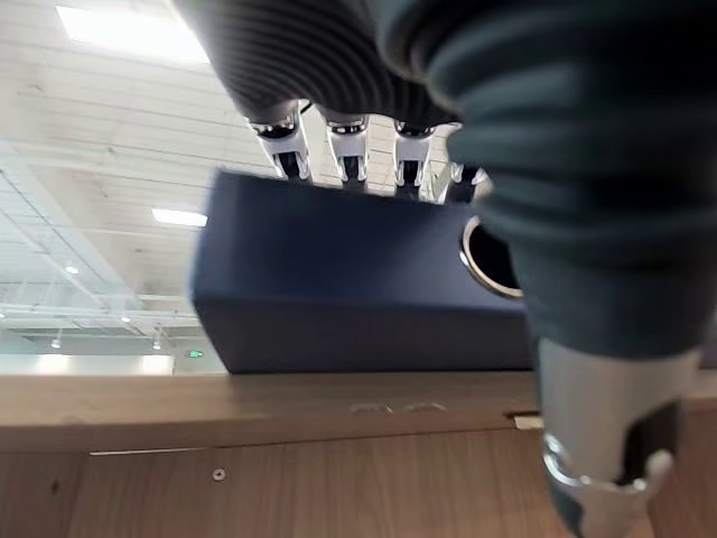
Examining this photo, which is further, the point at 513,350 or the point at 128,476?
the point at 128,476

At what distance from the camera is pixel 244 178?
5.09 inches

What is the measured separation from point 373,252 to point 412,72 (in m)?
0.07

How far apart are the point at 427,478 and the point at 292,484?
0.507 feet

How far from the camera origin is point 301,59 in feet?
0.26

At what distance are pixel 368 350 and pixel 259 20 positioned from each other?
10.0cm

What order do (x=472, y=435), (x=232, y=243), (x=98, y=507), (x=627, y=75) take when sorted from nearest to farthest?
(x=627, y=75)
(x=232, y=243)
(x=98, y=507)
(x=472, y=435)

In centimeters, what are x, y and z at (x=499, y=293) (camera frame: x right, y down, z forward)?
(4.8, 0.1, 12.7)

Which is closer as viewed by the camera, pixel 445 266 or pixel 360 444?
pixel 445 266

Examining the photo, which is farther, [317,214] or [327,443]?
[327,443]

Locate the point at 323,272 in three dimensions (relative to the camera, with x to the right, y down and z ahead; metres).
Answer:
(-0.014, -0.005, 0.115)

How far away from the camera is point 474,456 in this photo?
17.17 inches

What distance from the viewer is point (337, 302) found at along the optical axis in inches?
4.36

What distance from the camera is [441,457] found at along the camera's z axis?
429 mm

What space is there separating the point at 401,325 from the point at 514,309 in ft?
0.13

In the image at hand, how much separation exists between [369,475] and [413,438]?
0.230 ft

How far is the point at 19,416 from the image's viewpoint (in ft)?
0.37

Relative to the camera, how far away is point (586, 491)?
2.74 inches

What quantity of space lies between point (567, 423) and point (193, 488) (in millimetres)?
406

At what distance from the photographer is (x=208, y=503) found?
0.36 meters

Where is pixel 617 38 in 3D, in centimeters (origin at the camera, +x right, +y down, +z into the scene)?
(3.1, -3.1, 4.3)

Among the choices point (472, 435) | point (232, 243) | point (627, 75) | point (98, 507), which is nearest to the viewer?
point (627, 75)

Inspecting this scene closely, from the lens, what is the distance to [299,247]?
0.12m
